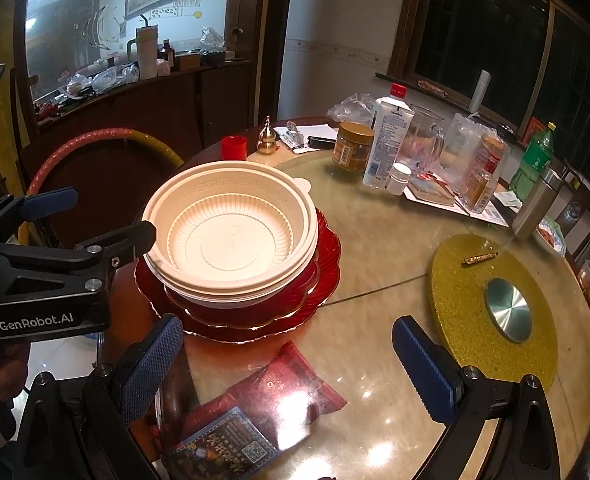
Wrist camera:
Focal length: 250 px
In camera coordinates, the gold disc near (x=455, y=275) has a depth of 0.326 metres.
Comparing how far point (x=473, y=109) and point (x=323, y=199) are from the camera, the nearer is point (x=323, y=199).
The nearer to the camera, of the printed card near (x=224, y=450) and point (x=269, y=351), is the printed card near (x=224, y=450).
